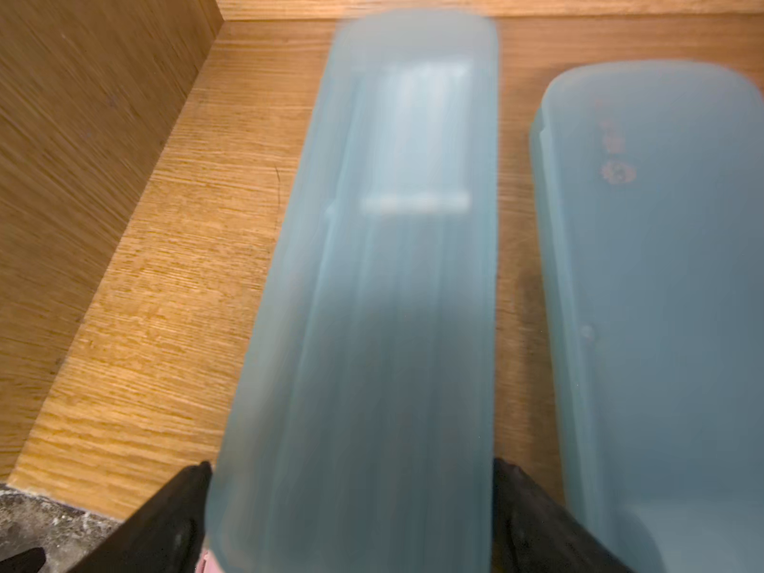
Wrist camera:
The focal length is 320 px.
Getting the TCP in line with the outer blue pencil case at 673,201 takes 4.4in right and 2.5in up.
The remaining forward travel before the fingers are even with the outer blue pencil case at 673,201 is 2.0in.
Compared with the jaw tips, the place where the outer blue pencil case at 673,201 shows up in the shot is higher.
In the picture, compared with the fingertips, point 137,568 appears lower.
